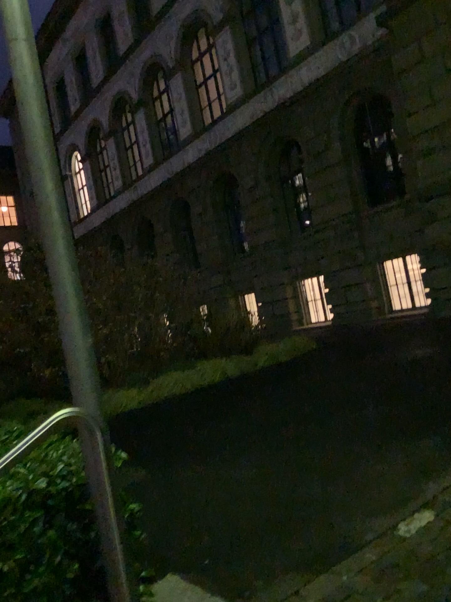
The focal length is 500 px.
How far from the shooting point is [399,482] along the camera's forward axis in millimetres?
2934

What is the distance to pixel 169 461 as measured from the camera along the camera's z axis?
455cm

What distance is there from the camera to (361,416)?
4.56 m

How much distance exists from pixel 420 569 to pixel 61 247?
6.30 ft

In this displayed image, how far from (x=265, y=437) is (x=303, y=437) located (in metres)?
0.42

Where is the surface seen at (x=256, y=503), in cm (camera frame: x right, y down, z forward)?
(19, 128, 308)

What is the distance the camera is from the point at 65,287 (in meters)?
1.93

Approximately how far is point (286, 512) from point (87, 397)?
64.3 inches

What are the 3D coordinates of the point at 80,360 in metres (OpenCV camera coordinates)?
(-0.56, 0.25, 1.93)

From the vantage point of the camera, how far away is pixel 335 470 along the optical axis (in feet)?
11.0

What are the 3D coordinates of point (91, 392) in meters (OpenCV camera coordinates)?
(-0.47, 0.35, 1.78)

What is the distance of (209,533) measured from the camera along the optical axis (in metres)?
2.76

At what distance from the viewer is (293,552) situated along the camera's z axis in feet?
7.68

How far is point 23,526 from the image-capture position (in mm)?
2070

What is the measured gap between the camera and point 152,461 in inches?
184
